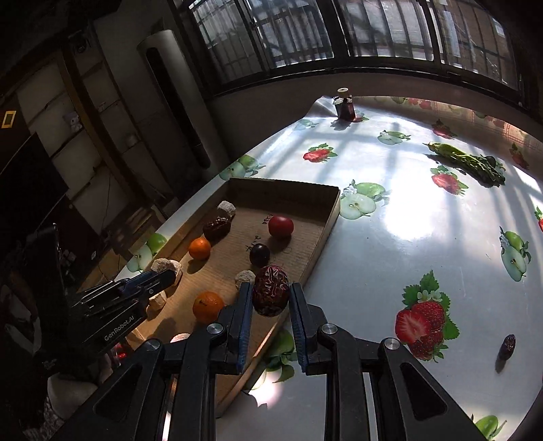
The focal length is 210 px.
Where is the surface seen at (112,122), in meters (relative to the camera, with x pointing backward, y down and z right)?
(-1.242, -0.973, -1.360)

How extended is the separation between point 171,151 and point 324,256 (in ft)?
6.490

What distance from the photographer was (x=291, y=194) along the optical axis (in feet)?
0.984

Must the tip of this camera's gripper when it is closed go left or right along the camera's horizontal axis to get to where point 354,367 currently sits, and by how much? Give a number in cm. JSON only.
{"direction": "right", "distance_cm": 2.8}

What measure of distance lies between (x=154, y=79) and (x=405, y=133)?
1.952 m

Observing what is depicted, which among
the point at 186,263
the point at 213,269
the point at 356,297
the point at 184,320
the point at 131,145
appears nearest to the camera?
the point at 356,297

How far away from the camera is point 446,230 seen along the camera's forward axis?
19.2 cm

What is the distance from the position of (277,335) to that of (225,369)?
0.429 ft

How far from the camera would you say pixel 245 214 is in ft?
1.056

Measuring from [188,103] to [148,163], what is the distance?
26.26 inches

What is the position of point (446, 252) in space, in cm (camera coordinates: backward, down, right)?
(-17.5, 2.2, 20.7)

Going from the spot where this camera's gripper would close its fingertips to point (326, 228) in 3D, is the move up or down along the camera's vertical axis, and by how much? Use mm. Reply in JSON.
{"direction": "up", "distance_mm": 42}

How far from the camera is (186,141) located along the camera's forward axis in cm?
178.1

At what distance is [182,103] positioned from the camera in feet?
4.582

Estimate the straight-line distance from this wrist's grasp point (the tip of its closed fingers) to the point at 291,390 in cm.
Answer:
10.3

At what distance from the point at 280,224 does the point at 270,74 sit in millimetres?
1594

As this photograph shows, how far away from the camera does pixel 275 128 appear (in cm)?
150.8

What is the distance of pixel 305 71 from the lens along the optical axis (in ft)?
3.525

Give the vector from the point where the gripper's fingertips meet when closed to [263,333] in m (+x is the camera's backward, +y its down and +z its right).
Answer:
(-0.059, 0.060, -0.005)

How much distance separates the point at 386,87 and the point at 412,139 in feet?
2.639

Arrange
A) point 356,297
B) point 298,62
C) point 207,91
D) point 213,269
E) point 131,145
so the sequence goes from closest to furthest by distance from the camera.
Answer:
point 356,297 < point 213,269 < point 298,62 < point 131,145 < point 207,91

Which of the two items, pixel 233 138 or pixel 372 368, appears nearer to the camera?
pixel 372 368

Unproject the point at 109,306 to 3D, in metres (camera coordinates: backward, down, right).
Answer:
(-0.127, 0.060, -0.131)

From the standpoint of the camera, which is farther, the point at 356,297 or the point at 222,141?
the point at 222,141

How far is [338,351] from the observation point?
0.211ft

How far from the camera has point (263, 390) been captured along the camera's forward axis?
149mm

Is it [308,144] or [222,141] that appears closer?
[308,144]
